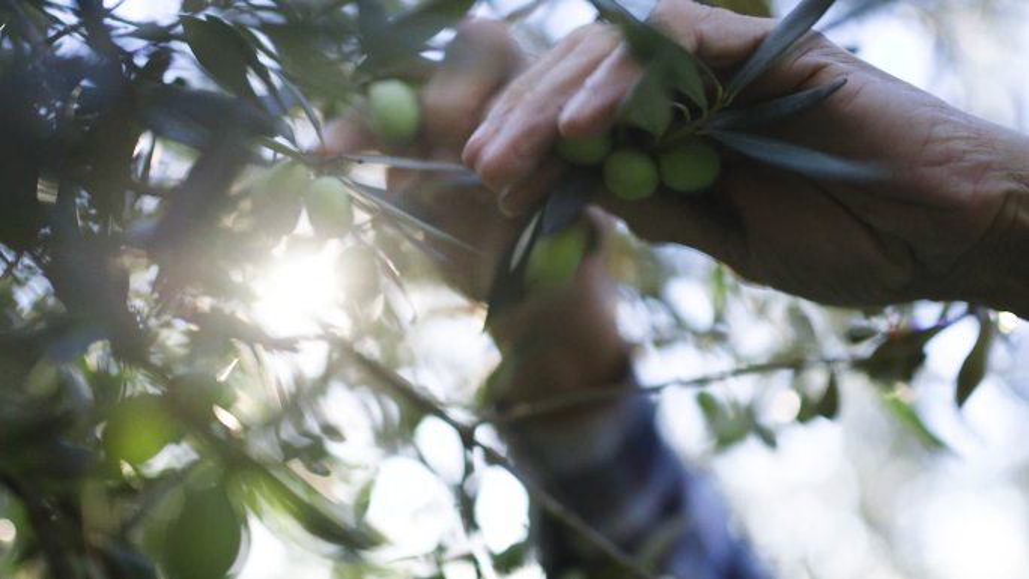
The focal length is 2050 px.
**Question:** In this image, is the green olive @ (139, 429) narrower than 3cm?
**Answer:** yes

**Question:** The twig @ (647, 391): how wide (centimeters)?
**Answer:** 0.4

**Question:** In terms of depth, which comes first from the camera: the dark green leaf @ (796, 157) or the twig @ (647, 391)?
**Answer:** dark green leaf

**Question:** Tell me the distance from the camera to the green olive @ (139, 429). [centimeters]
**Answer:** 57.6

